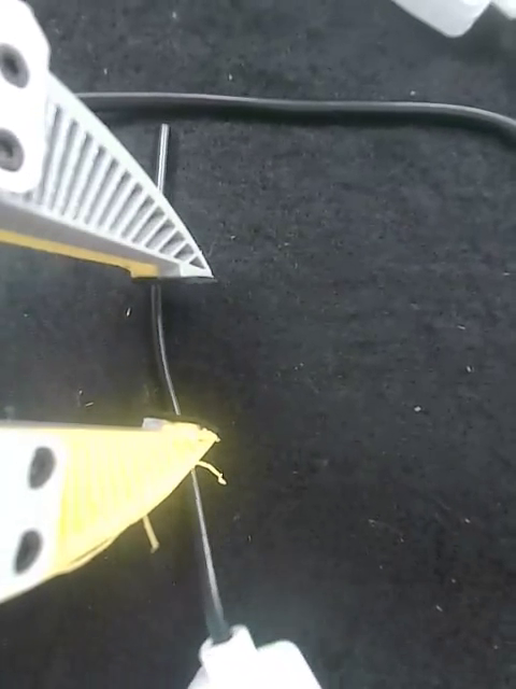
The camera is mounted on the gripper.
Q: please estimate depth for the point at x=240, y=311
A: 14 cm.
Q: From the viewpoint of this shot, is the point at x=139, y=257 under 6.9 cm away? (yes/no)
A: No.
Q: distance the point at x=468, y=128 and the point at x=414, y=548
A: 12 cm.
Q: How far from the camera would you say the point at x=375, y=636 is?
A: 14 cm.
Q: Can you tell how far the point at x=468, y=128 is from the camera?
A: 13 cm.
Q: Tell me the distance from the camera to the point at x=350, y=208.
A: 13 cm.
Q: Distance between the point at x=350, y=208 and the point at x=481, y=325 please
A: 5 cm.
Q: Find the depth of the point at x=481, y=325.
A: 13 cm.
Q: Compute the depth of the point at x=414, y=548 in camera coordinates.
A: 14 cm.
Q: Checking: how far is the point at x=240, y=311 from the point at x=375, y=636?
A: 10 cm.
